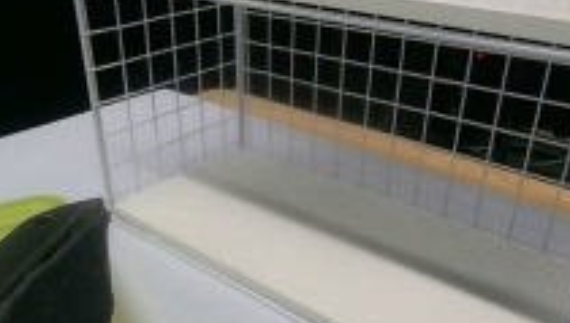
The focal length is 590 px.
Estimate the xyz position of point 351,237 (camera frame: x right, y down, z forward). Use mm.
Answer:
(48, 55, 424)

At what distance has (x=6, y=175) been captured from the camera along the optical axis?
1.771ft

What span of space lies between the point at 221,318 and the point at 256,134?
10.92 inches

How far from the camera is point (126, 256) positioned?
0.43 m

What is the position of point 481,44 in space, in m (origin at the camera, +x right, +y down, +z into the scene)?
(0.085, -0.050, 0.259)

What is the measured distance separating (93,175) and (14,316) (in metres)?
0.50

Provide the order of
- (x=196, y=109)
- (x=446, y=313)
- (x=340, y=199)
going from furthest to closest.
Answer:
(x=196, y=109)
(x=340, y=199)
(x=446, y=313)

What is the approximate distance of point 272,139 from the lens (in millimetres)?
599

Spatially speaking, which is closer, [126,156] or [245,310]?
[245,310]

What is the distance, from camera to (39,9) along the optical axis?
77.3cm

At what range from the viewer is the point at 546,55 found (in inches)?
9.48

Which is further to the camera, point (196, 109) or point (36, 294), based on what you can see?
point (196, 109)

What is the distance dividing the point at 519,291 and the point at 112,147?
1.330 feet

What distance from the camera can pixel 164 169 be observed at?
21.80 inches

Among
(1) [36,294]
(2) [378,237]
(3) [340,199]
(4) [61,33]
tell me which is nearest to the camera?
(1) [36,294]

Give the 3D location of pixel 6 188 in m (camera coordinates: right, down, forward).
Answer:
(-0.246, 0.024, 0.518)

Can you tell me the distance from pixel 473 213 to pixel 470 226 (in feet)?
0.12

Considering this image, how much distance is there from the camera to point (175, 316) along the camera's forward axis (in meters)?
0.37

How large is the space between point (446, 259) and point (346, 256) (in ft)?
0.23

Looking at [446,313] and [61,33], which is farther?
[61,33]

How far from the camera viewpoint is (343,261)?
396mm

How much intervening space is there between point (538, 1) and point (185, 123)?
0.44 metres

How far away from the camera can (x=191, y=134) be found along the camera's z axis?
0.62 m
